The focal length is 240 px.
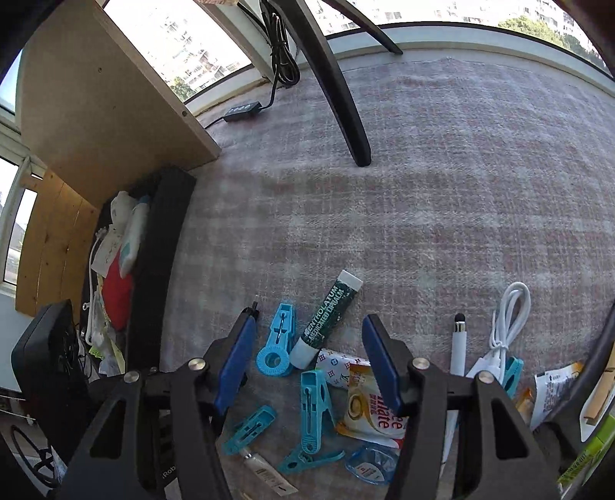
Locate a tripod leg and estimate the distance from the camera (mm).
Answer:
[338,96], 140 mm

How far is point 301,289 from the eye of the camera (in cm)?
17.0

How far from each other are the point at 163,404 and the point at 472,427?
10.8cm

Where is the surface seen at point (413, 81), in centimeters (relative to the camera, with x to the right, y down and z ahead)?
(10.7, -17.7, 17.3)

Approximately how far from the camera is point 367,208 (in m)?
0.16

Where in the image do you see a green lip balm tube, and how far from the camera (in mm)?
(327, 319), 142 mm

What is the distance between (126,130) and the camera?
0.716 feet

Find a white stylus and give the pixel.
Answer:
(457, 346)

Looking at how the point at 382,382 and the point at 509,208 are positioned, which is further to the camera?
the point at 509,208

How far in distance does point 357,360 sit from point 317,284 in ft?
0.20

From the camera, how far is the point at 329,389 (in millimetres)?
139

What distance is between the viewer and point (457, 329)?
0.11 metres

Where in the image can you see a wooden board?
(104, 100)

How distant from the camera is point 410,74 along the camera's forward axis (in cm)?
17.7

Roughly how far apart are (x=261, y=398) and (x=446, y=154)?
23.8 cm

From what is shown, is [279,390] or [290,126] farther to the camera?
[290,126]

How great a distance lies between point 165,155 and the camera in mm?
262

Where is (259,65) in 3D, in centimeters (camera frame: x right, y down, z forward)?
(-6.6, -25.7, 23.7)

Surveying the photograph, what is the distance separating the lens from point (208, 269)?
0.22m

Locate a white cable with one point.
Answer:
(507, 319)

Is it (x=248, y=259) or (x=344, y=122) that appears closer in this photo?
(x=344, y=122)

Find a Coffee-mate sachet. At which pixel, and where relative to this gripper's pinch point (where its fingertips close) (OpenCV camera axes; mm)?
(369,408), offset (36, 54, -12)

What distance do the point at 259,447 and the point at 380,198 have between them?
22.3 centimetres
